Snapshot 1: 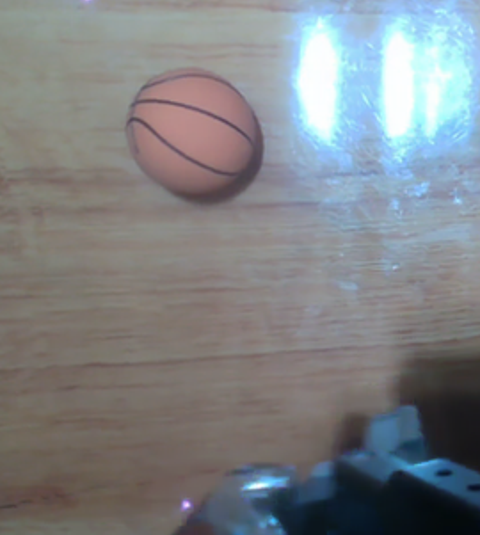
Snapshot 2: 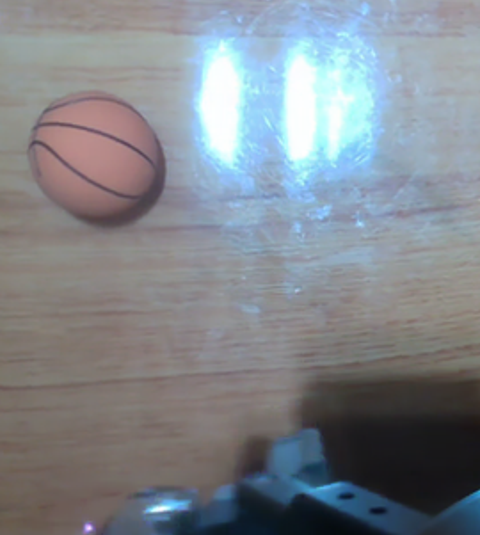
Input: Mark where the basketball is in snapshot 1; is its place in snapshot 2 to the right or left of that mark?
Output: Left.
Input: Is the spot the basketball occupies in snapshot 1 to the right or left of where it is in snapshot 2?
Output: Right.
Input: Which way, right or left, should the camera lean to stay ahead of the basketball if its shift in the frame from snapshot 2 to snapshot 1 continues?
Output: Right.
